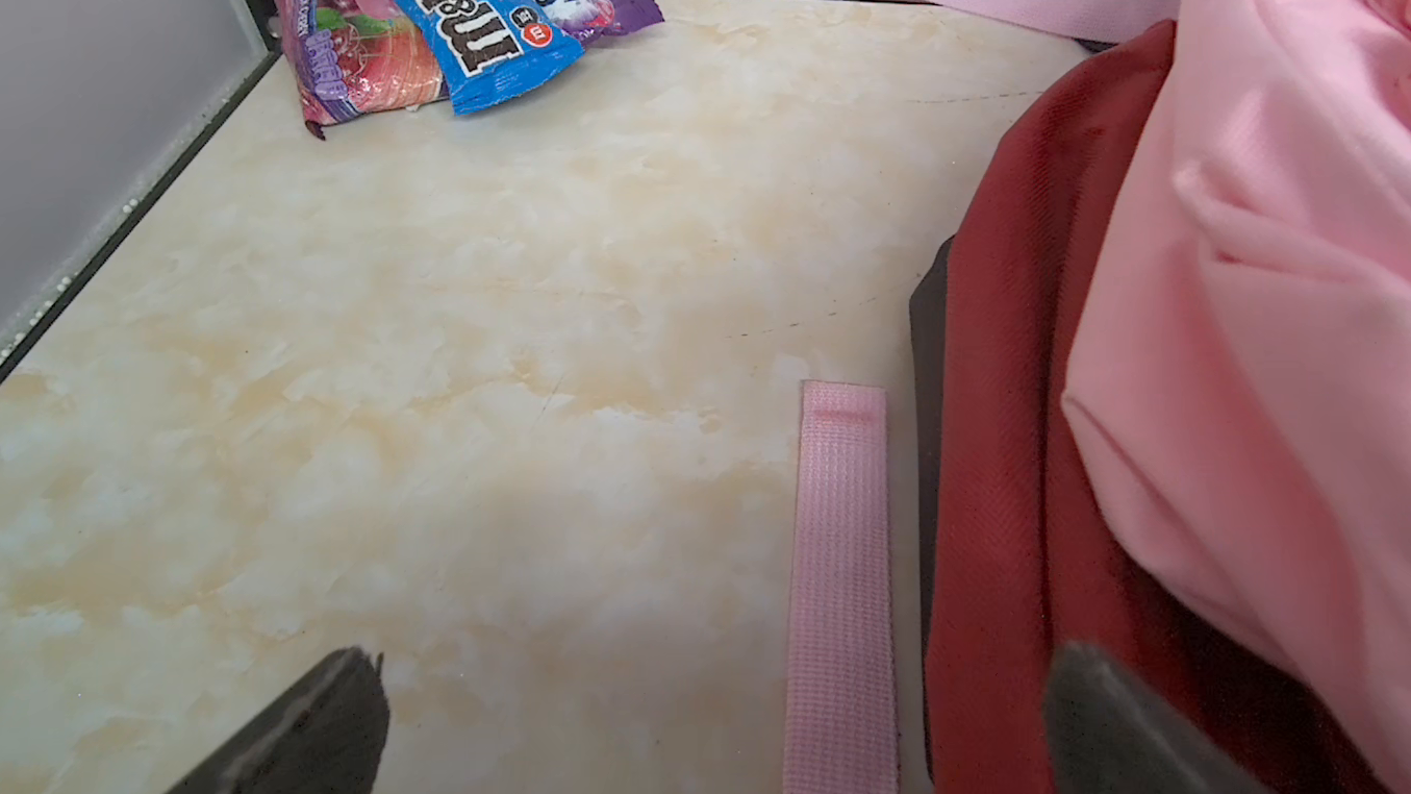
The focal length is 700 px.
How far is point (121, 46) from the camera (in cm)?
33.4
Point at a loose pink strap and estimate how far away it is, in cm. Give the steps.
Location: (838, 647)
Opposite edges: (786, 665), (892, 661)
Size in the image = sqrt((892 - 786)**2 + (665 - 661)**2) = 106 px
True size ~ 2.6 cm
Distance = focal length * true size / size in the image = 700 * 2.6 / 106 = 17.2 cm
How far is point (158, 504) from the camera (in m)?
0.196
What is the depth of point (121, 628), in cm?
17.5
